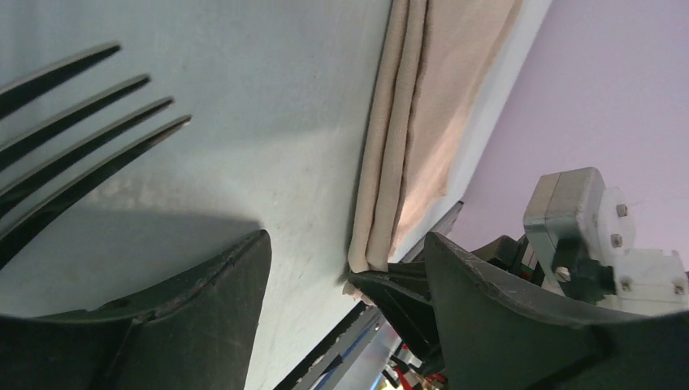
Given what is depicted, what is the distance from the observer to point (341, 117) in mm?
165

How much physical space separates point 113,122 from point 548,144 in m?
0.801

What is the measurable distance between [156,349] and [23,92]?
0.052 metres

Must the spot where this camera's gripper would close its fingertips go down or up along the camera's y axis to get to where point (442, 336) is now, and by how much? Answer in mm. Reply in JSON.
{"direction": "down", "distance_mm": 28}

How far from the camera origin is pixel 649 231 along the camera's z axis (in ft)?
2.184

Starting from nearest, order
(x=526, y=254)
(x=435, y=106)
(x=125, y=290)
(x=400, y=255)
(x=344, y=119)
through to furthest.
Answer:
(x=125, y=290)
(x=344, y=119)
(x=526, y=254)
(x=435, y=106)
(x=400, y=255)

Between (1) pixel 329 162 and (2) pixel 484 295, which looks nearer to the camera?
(2) pixel 484 295

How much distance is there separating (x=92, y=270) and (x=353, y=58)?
0.122 m

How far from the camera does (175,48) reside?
83 millimetres

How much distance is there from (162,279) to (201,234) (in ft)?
0.060

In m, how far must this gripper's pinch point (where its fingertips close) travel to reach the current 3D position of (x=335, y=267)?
0.112

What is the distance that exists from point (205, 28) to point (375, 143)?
0.123 meters

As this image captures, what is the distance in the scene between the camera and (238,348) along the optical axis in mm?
107

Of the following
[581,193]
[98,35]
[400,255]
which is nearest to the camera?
[98,35]

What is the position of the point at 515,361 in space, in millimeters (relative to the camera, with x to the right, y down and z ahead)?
(31, 31, 64)

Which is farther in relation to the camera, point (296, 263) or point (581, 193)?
point (296, 263)

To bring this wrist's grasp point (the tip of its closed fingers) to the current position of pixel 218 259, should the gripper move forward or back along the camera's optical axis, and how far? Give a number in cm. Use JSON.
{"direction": "back", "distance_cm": 4.3}

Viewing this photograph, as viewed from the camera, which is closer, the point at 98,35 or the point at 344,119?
the point at 98,35

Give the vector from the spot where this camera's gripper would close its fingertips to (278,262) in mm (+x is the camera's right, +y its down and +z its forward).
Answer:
(-33, 16, 26)

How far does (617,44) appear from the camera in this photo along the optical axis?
2.050ft

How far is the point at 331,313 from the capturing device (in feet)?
0.983

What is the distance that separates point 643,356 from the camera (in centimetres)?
4.1

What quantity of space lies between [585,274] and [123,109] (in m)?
0.160

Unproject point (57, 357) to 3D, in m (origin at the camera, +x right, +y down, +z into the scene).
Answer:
(-0.037, 0.021, 0.045)

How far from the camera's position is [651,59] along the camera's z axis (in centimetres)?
60.8

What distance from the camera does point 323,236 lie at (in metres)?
0.210

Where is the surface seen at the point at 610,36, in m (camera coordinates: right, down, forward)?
(0.480, -0.291, 0.627)
